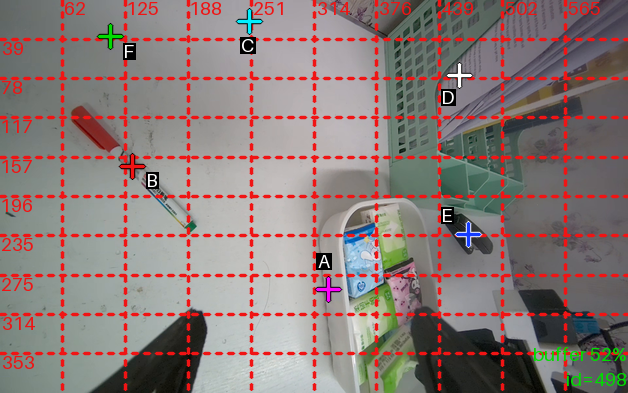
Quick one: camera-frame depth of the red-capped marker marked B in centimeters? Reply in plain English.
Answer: The camera sees the red-capped marker marked B at a depth of 21.3 centimeters.
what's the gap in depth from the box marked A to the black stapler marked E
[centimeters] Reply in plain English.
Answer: Relative to the camera, the black stapler marked E is deeper than the box marked A by 16.7 centimeters.
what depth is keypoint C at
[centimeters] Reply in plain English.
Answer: The camera is separated from keypoint C by 30.7 centimeters.
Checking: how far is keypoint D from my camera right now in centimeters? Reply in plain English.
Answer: The picture puts keypoint D at a depth of 31.9 centimeters.
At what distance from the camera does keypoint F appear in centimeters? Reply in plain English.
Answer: Keypoint F sits 22.5 centimeters from the camera.
